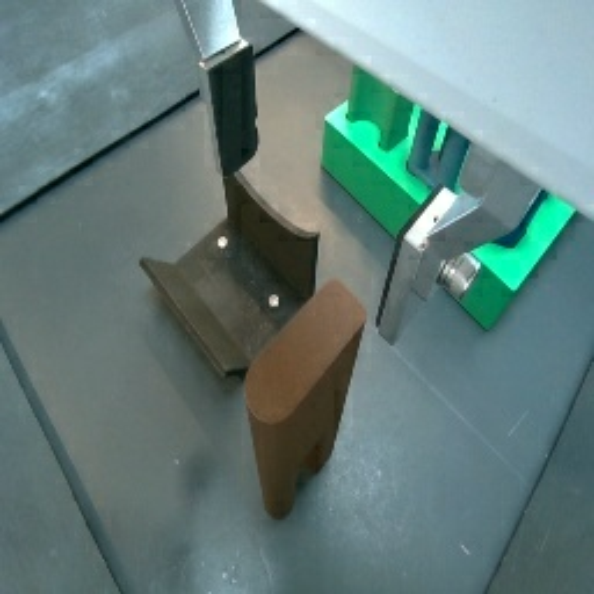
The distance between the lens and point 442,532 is 26.5 cm.
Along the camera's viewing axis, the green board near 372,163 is 36.9 cm out.
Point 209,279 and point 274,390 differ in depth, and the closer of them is point 274,390.
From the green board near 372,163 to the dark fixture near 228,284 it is 17.2 cm.
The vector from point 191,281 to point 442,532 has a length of 26.6 cm.
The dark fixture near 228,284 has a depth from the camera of 35.1 cm.
